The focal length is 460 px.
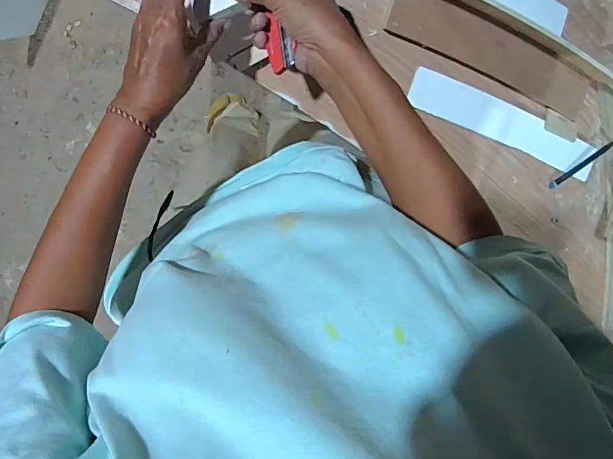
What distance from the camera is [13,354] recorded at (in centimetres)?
24.9

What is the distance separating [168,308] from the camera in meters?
0.244

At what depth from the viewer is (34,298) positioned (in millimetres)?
295

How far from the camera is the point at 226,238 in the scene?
1.045 ft

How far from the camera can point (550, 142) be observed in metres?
0.479

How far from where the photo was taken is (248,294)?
26.8 centimetres

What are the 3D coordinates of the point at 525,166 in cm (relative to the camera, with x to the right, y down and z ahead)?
(26.0, -7.2, 49.6)

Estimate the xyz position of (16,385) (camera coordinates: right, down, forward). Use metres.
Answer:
(-0.170, 0.096, 0.225)

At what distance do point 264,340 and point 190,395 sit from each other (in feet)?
0.154

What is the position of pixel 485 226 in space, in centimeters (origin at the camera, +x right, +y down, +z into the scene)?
(13.5, -0.2, 32.8)

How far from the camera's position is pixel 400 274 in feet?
0.811

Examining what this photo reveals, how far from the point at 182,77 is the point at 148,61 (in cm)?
2.9

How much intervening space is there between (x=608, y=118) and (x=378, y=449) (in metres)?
0.493

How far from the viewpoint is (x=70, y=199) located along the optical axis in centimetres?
31.5

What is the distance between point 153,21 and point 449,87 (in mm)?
301

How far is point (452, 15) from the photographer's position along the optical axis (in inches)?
16.06

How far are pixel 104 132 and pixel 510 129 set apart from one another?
0.413m
